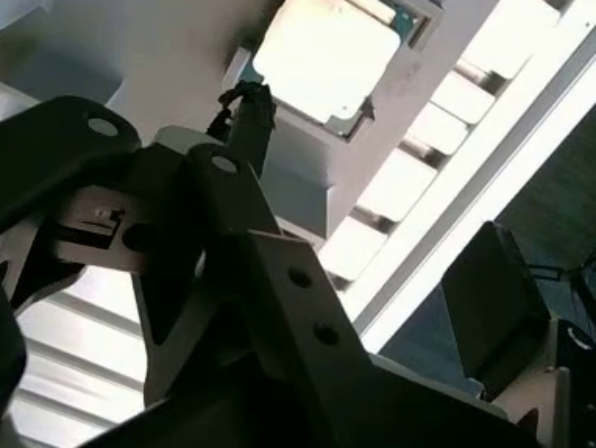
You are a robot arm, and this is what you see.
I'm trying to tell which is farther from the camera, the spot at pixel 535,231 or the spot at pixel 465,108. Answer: The spot at pixel 535,231.
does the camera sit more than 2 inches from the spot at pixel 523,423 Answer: Yep.
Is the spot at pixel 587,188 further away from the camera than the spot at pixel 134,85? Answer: Yep.
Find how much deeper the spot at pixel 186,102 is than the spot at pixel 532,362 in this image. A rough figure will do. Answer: 5 inches.
